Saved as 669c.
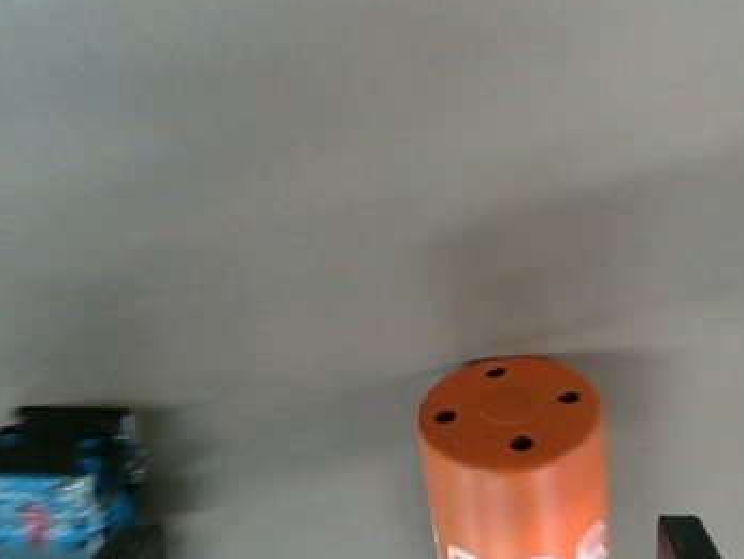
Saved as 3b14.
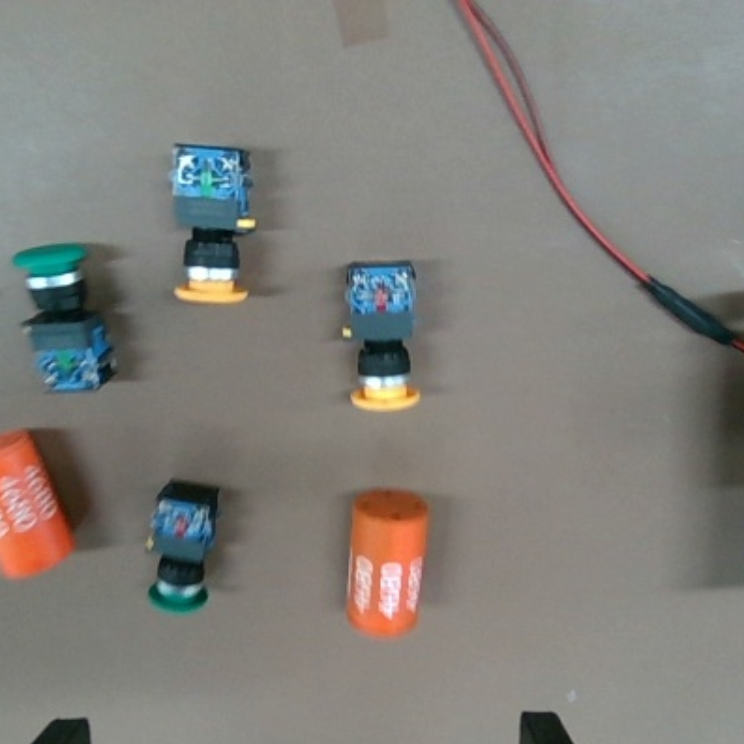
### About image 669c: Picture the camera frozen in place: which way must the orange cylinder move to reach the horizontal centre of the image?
Left.

